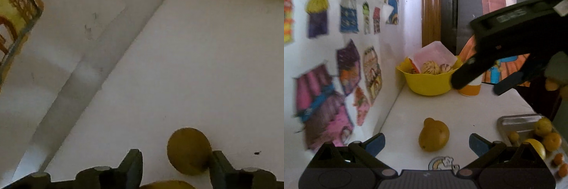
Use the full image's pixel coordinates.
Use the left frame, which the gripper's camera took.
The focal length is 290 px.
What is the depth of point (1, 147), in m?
0.178
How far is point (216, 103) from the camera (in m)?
0.200
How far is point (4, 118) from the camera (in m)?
0.176
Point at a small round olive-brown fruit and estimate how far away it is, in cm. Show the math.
Pixel: (189, 151)
Opposite edges: (183, 173), (194, 128)
Span in pixels = √((194 - 183)² + (173 - 128)²) = 46 px
Physical span ≈ 2.5 cm
Distance = focal length · physical span / span in pixels = 290 · 2.5 / 46 = 15.8 cm
